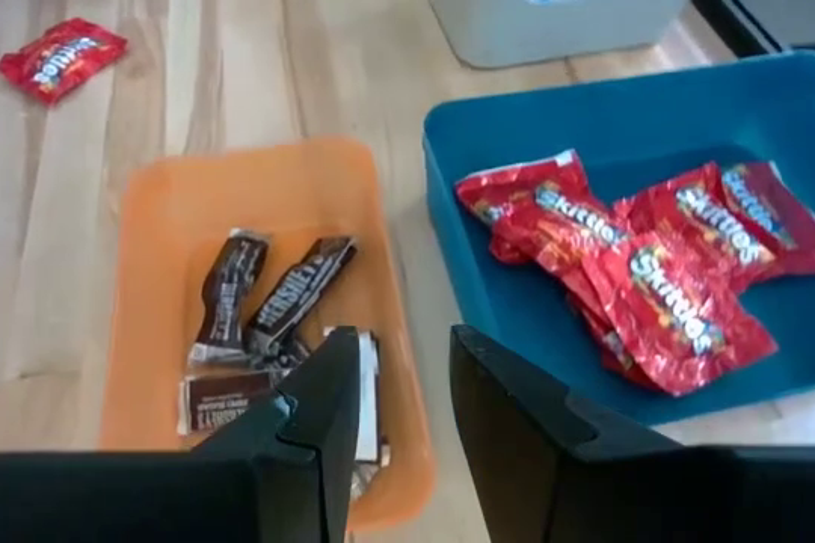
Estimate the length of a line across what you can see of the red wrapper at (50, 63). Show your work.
True span: about 8.0 cm
Endpoints: (18, 86), (102, 28)
Apparent span = sqrt((102 - 18)^2 + (86 - 28)^2) = 102 px
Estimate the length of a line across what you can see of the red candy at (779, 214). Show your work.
True span: about 8.1 cm
Endpoints: (751, 163), (812, 274)
Apparent span = sqrt((812 - 751)^2 + (274 - 163)^2) = 127 px
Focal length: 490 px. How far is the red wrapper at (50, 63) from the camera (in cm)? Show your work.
Distance = focal length * true span / apparent span = 490 * 8.0 / 102 = 38.4 cm
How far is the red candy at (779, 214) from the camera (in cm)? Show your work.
Distance = focal length * true span / apparent span = 490 * 8.1 / 127 = 31.3 cm
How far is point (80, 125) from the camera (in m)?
0.356
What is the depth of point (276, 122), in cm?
35.6
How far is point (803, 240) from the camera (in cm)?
29.1
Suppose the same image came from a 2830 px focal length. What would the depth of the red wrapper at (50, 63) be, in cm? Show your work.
Distance = focal length * true span / apparent span = 2830 * 8.0 / 102 = 222.0 cm
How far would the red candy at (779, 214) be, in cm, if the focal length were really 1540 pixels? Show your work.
Distance = focal length * true span / apparent span = 1540 * 8.1 / 127 = 98.2 cm
